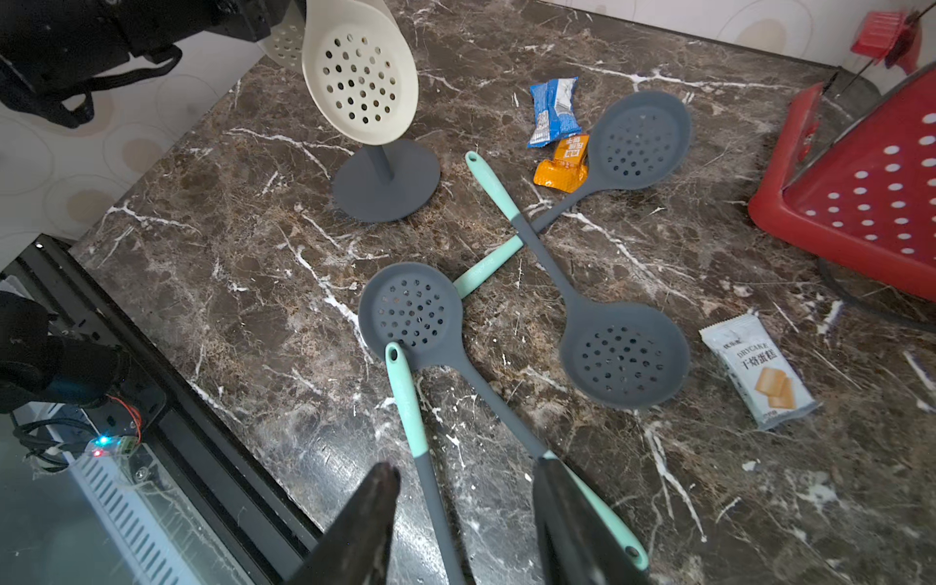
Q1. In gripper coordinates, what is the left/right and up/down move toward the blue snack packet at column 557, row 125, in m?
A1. Move 0.104 m right and 0.078 m up.

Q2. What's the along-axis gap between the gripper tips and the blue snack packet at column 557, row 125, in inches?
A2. 14.4 in ahead.

